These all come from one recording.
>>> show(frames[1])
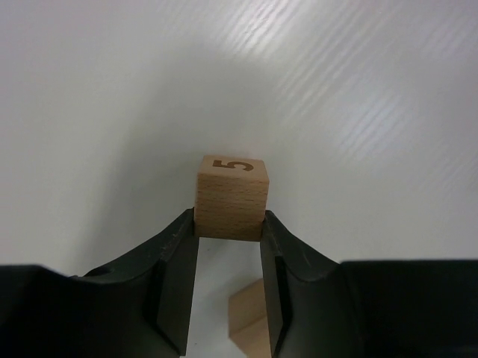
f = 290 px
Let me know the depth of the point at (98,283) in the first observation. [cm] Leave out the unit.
4.6
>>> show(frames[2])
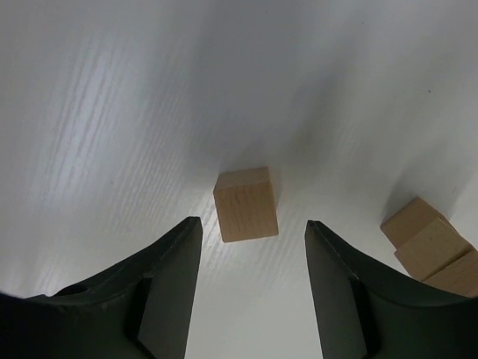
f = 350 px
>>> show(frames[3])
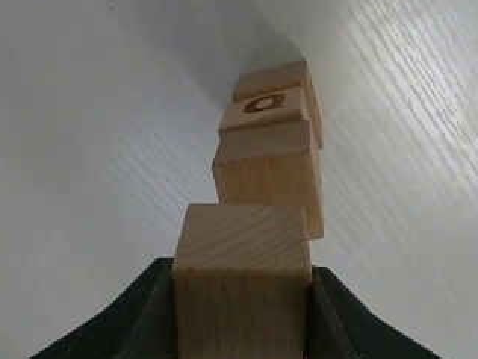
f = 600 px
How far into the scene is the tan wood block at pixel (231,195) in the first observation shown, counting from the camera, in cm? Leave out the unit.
12.1
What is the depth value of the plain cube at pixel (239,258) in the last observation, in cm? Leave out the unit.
13.1
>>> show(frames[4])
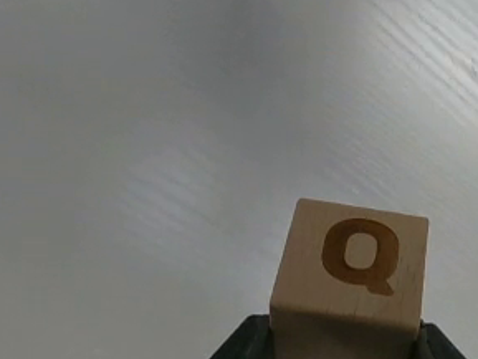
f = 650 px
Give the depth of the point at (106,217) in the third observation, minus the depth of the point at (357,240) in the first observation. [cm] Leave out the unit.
11.7
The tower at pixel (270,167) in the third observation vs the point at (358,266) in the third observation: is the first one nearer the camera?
Yes
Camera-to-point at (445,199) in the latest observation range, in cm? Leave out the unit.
26.3
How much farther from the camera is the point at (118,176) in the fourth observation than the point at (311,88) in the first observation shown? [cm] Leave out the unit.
13.2
